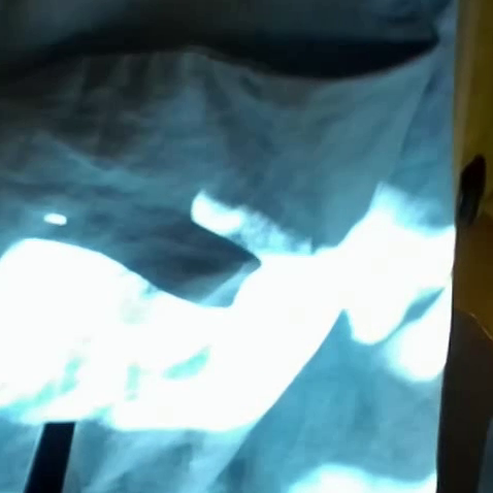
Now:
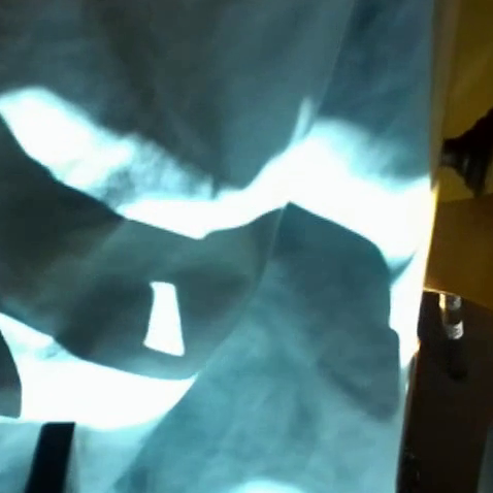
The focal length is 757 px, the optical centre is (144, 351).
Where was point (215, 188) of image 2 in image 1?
[313, 246]
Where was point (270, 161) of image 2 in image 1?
[354, 226]
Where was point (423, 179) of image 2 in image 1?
[450, 227]
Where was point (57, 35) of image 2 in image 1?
[183, 134]
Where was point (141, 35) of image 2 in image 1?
[254, 136]
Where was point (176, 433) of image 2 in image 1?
[265, 431]
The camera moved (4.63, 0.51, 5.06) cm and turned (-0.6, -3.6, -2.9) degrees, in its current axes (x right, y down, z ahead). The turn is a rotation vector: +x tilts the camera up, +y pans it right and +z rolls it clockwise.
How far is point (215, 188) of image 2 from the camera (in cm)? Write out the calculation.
In image 1: (313, 246)
Lens distortion: small
With the camera's turn undone = (313, 246) rotated by (0.6, 3.6, 2.9) degrees = (369, 246)
Disparity in x = 369 - 215 = 154 px
Pixels from centre = 369 - 144 = 225 px
Depth = (focal length * move right - pixels from centre * move ahead) / disparity = (757 * 4.63 - 225 * 5.06) / 154 = (3504.91 - 1138.5) / 154 = 2366.41 / 154 = 15.4 cm
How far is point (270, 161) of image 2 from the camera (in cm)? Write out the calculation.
In image 1: (354, 226)
Lens distortion: small
With the camera's turn undone = (354, 226) rotated by (0.6, 3.6, 2.9) degrees = (413, 228)
Disparity in x = 413 - 270 = 143 px
Pixels from centre = 413 - 144 = 269 px
Depth = (focal length * move right - pixels from centre * move ahead) / disparity = (757 * 4.63 - 269 * 5.06) / 143 = (3504.91 - 1361.14) / 143 = 2143.77 / 143 = 15.0 cm
